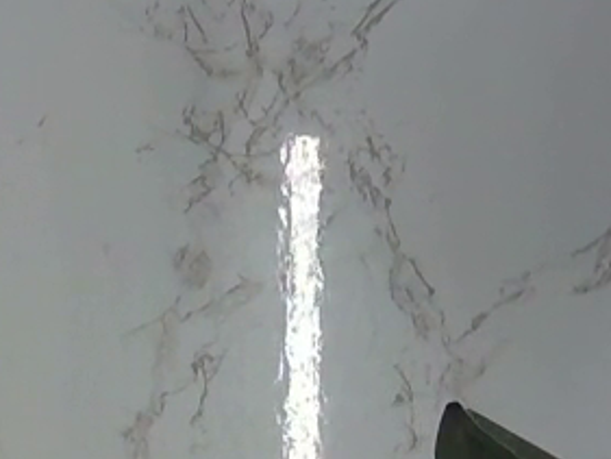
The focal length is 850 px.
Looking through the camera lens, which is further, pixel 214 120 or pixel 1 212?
pixel 1 212

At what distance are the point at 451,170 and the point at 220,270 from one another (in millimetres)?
72

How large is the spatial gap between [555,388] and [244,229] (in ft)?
0.308

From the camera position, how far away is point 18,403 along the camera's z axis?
0.937 ft

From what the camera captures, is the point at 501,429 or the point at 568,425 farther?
the point at 568,425

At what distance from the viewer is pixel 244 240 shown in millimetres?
247

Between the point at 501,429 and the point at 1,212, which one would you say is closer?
the point at 501,429

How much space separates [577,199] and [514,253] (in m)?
0.020

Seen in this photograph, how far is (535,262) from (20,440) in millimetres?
184

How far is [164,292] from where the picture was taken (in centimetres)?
25.8

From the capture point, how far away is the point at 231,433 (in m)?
0.257

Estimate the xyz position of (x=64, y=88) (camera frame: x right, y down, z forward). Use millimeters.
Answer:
(-74, -43, 260)

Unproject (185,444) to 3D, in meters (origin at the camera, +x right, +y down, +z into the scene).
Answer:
(-0.038, 0.069, 0.264)

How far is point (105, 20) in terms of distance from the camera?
0.252 meters

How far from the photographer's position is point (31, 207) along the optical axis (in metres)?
0.271

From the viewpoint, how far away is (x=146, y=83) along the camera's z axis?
0.250 meters

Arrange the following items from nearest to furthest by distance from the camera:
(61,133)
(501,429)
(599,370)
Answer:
1. (501,429)
2. (599,370)
3. (61,133)

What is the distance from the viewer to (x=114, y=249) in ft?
0.861

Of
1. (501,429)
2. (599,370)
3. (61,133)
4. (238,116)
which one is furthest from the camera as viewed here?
(61,133)

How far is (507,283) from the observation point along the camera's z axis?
8.78 inches

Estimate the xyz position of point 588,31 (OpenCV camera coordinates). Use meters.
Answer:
(0.064, -0.045, 0.209)

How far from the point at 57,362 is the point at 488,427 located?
18.1cm

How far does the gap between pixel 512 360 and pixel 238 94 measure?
0.337 ft
